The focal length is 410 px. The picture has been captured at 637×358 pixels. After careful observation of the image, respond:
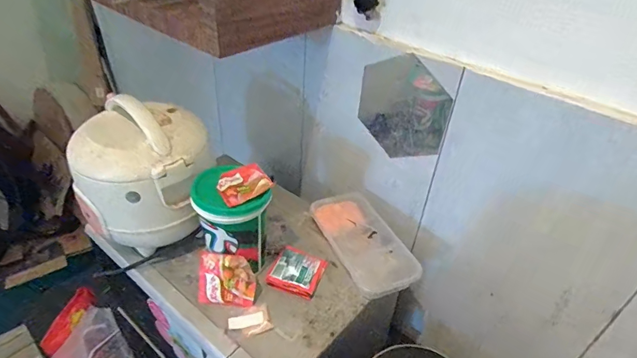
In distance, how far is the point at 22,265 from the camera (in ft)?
4.828

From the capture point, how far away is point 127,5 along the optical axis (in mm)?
604

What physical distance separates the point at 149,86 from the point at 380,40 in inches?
48.57

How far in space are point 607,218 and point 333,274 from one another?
372mm

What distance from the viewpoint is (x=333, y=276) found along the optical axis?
0.644 metres

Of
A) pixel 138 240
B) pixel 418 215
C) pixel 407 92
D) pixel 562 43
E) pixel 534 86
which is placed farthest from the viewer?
pixel 407 92

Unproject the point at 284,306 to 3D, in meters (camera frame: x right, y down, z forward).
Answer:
(-0.051, 0.189, 0.595)

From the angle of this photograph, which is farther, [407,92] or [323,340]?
[407,92]

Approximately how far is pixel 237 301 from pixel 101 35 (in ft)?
3.883

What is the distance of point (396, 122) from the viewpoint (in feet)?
3.035

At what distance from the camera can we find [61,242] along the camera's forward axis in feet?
5.031

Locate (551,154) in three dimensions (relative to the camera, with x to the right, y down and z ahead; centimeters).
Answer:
(29.0, -3.0, 52.1)

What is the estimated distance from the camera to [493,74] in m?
0.542

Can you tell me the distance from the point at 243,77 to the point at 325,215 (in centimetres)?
41.0

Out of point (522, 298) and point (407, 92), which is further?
point (407, 92)

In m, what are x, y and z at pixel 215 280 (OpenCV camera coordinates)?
(-0.152, 0.151, 0.591)

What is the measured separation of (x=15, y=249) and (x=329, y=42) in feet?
4.738

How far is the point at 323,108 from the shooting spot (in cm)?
78.5

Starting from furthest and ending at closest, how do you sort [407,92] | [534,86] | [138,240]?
[407,92]
[138,240]
[534,86]

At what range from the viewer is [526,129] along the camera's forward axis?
0.529 metres

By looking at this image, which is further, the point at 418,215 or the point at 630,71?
the point at 418,215

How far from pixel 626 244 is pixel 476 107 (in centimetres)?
24.8

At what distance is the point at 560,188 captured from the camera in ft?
1.742
